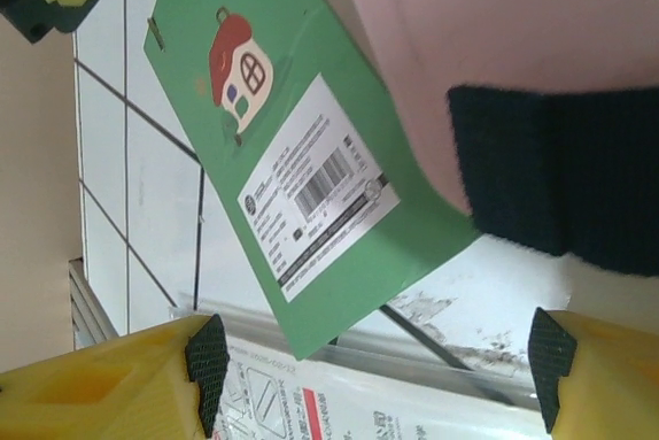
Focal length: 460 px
<question>Does the distance between the green book at 311,153 and the gripper's forward line exceed 1 cm?</question>
<answer>Yep.</answer>
<question>Toward the packet at 346,407, does the green book at 311,153 need to move up or down in the image?</question>
<answer>Down.</answer>
